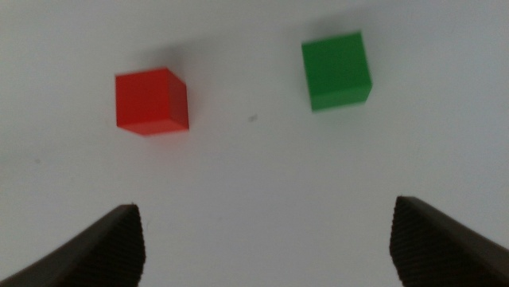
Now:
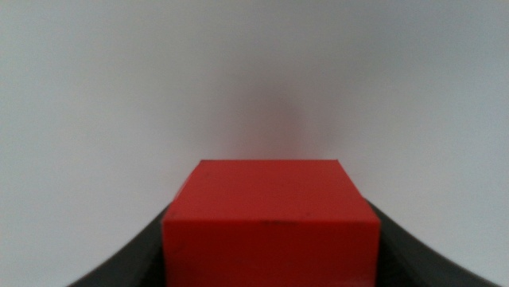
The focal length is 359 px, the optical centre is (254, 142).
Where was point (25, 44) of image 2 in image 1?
[60, 48]
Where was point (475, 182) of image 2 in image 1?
[232, 89]
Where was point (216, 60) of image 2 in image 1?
[128, 49]
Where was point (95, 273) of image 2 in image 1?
on the gripper
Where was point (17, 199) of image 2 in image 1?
[45, 110]
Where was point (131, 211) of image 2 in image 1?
[91, 114]
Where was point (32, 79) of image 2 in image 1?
[60, 61]
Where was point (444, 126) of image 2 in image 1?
[217, 67]
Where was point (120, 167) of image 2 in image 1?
[88, 94]
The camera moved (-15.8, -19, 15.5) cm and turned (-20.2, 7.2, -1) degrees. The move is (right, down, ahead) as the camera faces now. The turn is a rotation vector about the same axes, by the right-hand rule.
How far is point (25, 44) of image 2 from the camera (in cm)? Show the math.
Match in image 1: (60, 48)
Lens distortion: small
With the camera's turn undone = (60, 48) rotated by (20.2, -7.2, 1) degrees = (-46, -131)
Parallax in y = -131 - 44 = -175 px
Pixels from centre = -131 - 142 = -273 px
Depth = (focal length · move down - pixels from centre · move ahead) / parallax = (359 · (-19) - (-273) · 15.5) / (-175) = (-6821 - (-4231.5)) / (-175) = -2589.5 / (-175) = 14.8 cm
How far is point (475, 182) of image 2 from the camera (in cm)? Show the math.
Match in image 1: (232, 89)
Lens distortion: small
With the camera's turn undone = (232, 89) rotated by (20.2, -7.2, 1) degrees = (182, -57)
Parallax in x = 182 - 475 = -293 px
Pixels from centre = 182 - 254 = -72 px
Depth = (focal length · move right - pixels from centre · move ahead) / parallax = (359 · (-15.8) - (-72) · 15.5) / (-293) = (-5672.2 - (-1116)) / (-293) = -4556.2 / (-293) = 15.6 cm
